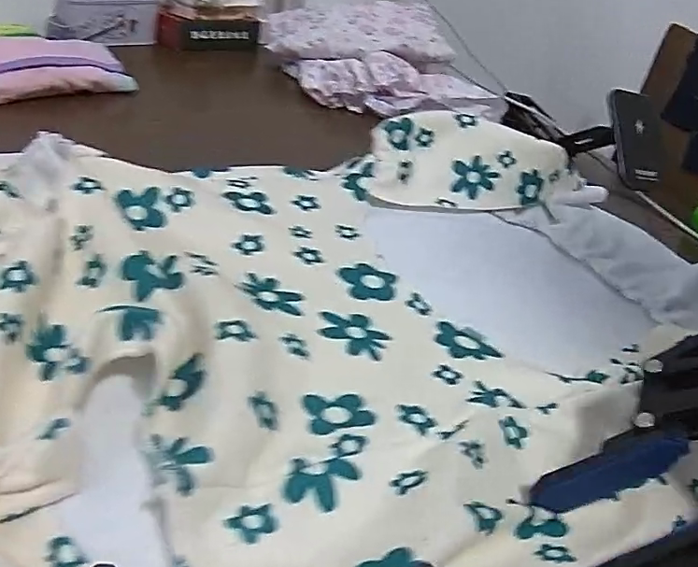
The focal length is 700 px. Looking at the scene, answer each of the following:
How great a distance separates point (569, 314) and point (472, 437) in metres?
0.146

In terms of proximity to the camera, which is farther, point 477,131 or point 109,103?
point 109,103

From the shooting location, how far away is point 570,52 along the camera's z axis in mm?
1238

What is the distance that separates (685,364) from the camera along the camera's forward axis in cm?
24.1

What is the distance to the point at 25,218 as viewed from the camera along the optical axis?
10.83 inches

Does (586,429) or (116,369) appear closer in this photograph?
(116,369)

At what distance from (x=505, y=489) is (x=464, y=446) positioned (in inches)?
0.84

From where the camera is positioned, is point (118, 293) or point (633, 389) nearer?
point (118, 293)

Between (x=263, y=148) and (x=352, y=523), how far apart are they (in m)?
0.339

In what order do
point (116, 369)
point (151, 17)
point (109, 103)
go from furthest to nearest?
1. point (151, 17)
2. point (109, 103)
3. point (116, 369)

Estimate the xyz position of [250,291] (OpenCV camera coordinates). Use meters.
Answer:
(-0.043, 0.003, 0.307)

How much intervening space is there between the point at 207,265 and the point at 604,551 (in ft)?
0.661

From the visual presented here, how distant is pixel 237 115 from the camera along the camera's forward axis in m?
0.550

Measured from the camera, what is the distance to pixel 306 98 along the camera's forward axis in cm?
63.1

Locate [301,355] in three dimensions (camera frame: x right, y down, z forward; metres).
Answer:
(-0.019, 0.028, 0.274)

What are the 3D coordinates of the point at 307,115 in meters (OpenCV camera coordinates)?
(-0.032, -0.143, 0.584)

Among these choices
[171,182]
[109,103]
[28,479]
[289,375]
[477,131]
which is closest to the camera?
[28,479]

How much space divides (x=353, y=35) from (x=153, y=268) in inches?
19.45

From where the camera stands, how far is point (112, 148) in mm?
442

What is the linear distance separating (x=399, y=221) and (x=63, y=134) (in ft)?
0.787

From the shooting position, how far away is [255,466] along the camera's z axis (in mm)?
219

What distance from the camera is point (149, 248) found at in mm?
290

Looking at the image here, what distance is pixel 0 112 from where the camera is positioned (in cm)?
47.9
